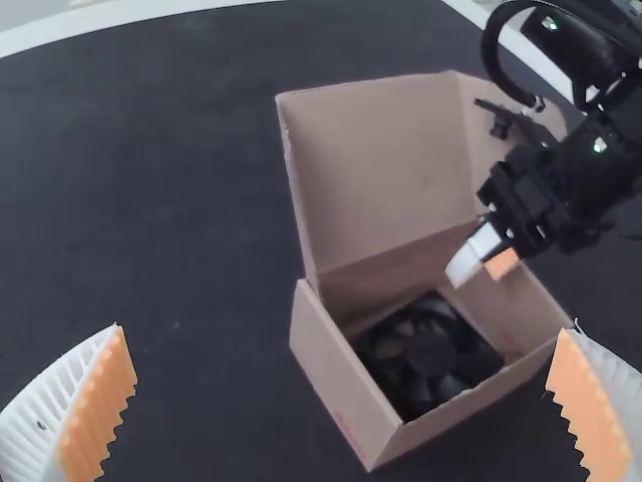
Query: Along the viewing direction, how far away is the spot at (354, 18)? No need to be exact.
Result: 916 mm
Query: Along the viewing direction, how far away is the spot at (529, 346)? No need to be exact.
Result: 442 mm
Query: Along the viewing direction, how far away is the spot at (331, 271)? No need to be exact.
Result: 402 mm
